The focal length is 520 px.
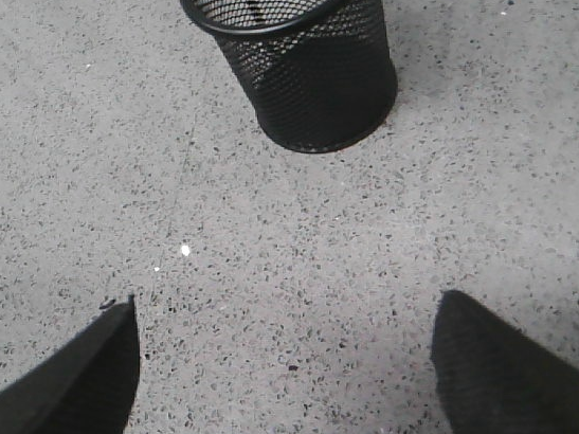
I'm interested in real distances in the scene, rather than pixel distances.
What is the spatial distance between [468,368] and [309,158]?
7.50 inches

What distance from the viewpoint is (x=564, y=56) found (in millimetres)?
261

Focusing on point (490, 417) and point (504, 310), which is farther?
point (504, 310)

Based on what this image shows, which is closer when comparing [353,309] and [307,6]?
[353,309]

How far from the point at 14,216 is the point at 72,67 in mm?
117

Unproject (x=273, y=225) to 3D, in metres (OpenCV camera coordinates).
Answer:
(-0.008, 0.005, 0.267)

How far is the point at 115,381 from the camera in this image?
0.10 metres

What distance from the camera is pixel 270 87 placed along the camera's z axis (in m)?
0.23

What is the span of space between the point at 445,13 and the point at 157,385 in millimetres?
251

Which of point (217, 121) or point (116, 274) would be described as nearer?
point (116, 274)

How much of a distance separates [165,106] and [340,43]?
0.15 m

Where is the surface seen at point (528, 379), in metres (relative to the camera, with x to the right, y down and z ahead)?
(0.035, 0.024, 0.079)

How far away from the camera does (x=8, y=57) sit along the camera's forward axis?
1.279 feet

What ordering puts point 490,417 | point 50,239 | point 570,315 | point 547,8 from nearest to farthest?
1. point 490,417
2. point 570,315
3. point 547,8
4. point 50,239

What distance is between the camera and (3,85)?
37.8cm

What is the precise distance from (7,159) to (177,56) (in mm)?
130

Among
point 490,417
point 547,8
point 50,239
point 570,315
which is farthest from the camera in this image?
point 50,239

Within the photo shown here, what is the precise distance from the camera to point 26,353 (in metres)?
0.28

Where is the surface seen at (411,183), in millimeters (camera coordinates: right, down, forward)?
(60, -16, 255)

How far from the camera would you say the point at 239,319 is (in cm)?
25.1

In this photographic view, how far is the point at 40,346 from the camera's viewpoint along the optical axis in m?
0.27

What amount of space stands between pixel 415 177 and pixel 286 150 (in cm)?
7.2

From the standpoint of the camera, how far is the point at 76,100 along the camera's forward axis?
349 millimetres
